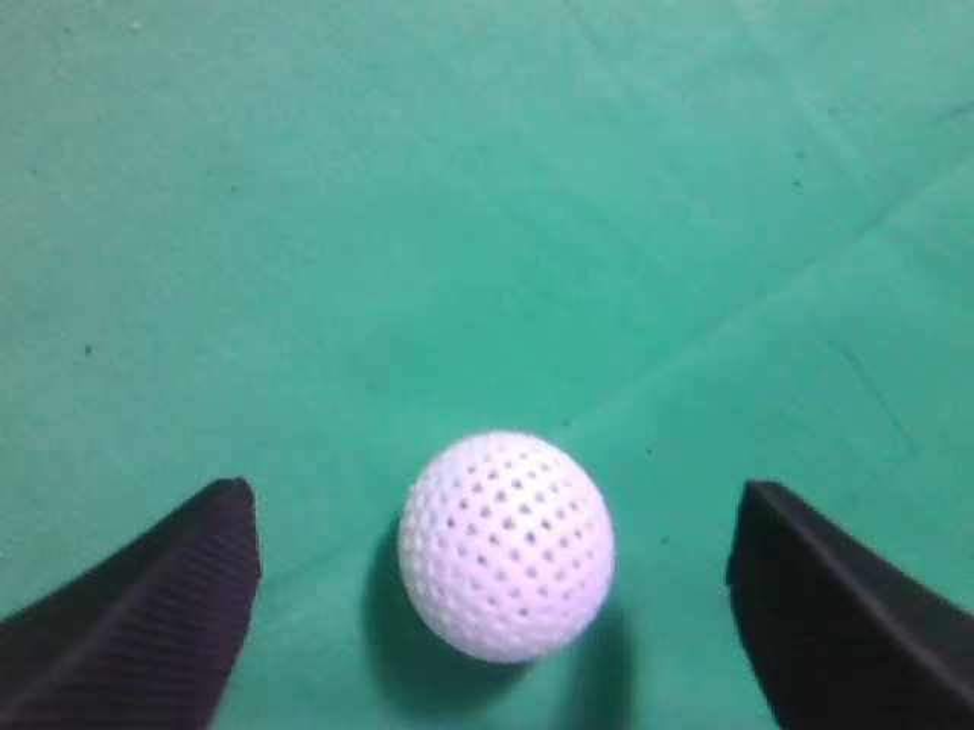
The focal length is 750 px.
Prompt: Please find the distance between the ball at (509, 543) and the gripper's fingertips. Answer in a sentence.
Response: The straight-line distance between the gripper tips and the ball at (509, 543) is 0.003 m.

